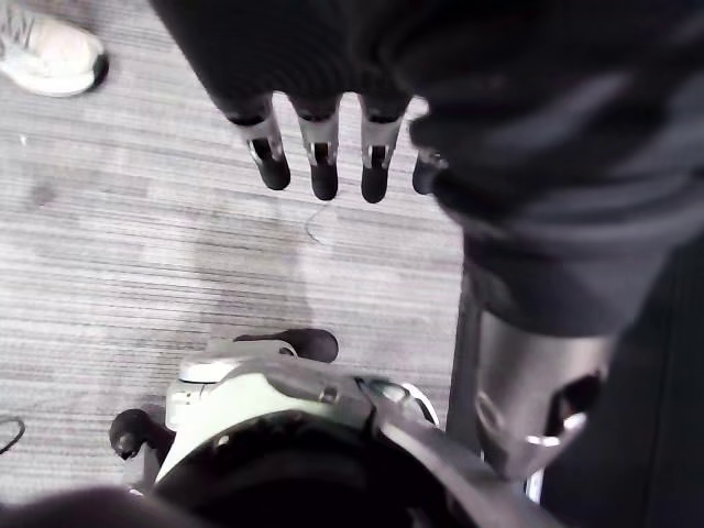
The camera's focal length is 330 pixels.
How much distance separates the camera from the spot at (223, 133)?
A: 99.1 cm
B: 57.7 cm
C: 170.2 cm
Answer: B
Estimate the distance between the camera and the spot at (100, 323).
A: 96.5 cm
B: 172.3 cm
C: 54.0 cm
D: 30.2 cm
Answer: C
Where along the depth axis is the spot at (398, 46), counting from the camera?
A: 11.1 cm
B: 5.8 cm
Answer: B
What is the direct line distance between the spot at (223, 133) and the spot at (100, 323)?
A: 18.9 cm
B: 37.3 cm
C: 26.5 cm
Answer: B
